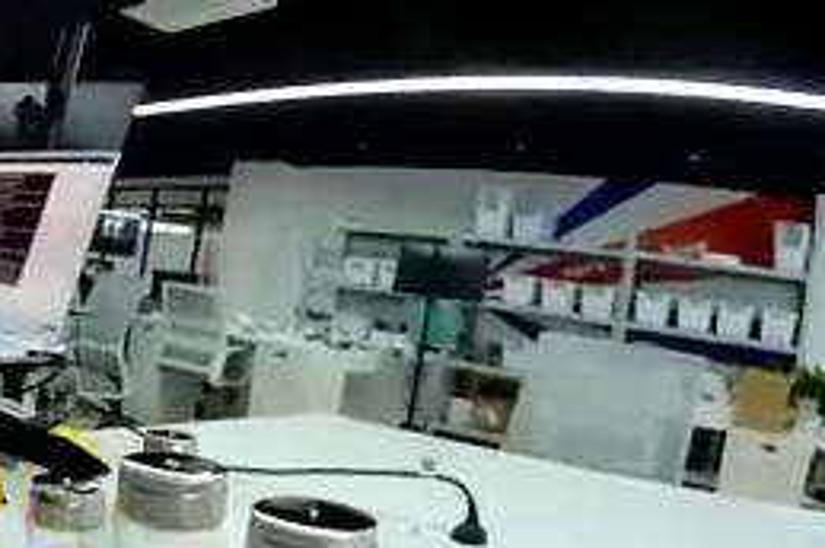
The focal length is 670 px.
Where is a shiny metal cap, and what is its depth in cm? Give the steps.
Location: (310, 543)
Opposite edges: (246, 544), (374, 544)
Size in the image = 374 - 246 = 128 px
Physical size ~ 5.1 cm
Depth = focal length * physical size / size in the image = 670 * 5.1 / 128 = 26.7 cm
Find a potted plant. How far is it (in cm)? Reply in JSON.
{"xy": [820, 387], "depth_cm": 271.5}
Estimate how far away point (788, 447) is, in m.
2.56
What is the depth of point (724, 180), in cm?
473.0
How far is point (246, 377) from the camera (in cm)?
395.0
